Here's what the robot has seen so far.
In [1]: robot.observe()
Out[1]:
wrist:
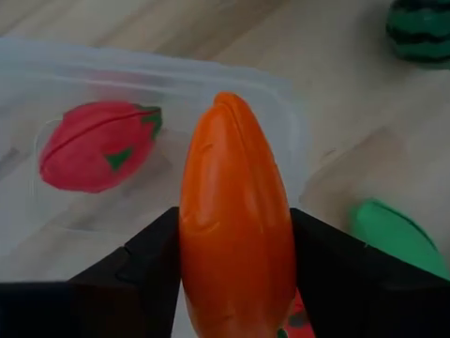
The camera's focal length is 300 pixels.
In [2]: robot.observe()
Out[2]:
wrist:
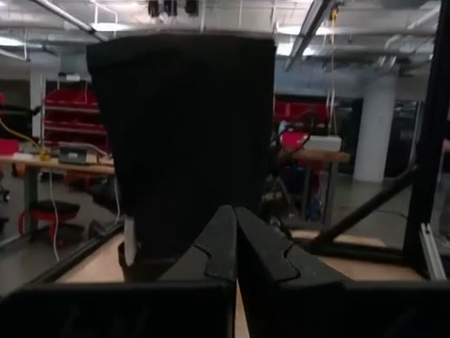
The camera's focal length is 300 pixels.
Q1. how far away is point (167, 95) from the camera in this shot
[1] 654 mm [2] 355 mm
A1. 2

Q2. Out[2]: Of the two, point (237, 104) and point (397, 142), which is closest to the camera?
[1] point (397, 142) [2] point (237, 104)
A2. 2

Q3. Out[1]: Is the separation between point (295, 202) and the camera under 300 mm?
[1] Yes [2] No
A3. 1

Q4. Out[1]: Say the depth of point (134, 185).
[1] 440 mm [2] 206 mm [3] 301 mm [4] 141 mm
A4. 2

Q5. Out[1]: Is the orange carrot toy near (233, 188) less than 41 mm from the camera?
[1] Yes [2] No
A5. 2

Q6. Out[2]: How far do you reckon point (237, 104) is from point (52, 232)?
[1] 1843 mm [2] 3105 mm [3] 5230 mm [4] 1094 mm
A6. 2

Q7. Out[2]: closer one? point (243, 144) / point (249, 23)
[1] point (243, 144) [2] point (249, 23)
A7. 1

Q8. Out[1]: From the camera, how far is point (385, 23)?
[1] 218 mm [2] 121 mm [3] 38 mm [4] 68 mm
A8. 1

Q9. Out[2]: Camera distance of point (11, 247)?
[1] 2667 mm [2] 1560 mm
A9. 1

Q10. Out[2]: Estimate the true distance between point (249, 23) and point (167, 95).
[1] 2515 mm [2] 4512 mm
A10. 2

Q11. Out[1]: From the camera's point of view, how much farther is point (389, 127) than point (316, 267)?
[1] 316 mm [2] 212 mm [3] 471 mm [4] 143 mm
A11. 4

